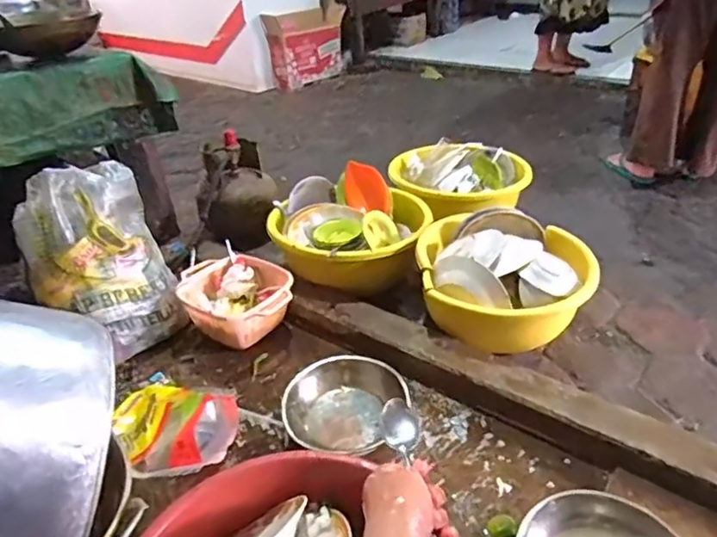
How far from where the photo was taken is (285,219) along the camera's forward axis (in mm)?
1492

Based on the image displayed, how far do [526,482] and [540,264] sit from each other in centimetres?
46.6

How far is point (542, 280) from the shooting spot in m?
1.186

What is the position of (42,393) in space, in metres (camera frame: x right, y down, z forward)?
(-0.379, 0.150, 0.673)

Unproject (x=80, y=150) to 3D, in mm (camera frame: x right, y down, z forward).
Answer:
(-691, -295, 1396)

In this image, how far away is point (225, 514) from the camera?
77.4cm

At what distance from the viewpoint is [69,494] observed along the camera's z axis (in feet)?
2.122

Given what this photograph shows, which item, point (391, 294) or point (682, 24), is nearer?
point (391, 294)

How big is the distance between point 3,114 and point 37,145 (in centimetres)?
9.7

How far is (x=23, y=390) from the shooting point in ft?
2.165

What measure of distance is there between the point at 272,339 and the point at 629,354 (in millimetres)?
813

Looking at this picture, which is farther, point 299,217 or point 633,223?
point 633,223

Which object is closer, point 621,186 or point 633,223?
point 633,223

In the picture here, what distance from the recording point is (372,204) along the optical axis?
1506 mm

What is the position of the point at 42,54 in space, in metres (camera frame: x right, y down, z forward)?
(-0.737, -0.500, 1.311)

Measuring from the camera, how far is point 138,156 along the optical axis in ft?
4.977

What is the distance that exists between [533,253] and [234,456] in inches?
29.62

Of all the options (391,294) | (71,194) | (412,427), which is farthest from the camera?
(391,294)

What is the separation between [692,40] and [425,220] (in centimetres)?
98.1

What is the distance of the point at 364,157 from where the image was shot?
208.1 centimetres

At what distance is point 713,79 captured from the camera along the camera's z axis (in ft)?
5.699

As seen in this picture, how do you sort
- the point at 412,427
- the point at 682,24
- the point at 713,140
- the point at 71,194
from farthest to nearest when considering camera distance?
the point at 713,140, the point at 682,24, the point at 71,194, the point at 412,427

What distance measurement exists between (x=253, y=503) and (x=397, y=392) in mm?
401
